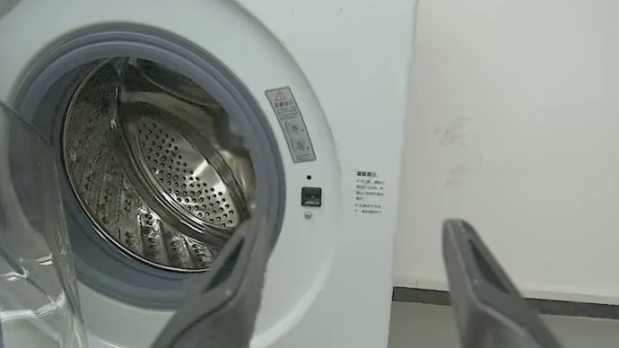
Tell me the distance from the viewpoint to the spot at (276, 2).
43 cm
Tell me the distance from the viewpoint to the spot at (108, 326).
60 cm
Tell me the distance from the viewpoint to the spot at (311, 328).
52 cm
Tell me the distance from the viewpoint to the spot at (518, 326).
7 cm
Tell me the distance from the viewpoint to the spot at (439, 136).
102 cm
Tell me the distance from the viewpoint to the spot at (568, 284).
105 cm
